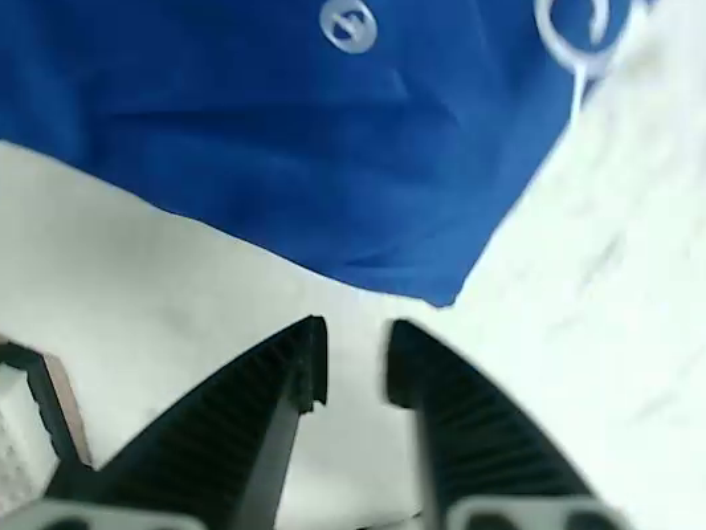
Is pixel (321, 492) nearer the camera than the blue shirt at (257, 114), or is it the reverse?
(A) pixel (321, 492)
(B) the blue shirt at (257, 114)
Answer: (B)
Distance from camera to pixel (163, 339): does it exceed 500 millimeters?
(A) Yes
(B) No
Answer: (B)
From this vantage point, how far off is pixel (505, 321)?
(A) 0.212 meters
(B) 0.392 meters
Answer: (A)
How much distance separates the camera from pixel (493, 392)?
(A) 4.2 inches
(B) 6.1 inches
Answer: (A)
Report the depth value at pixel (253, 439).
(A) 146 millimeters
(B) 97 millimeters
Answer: (B)
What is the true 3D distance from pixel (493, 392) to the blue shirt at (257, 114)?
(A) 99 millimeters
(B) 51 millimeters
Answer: (A)
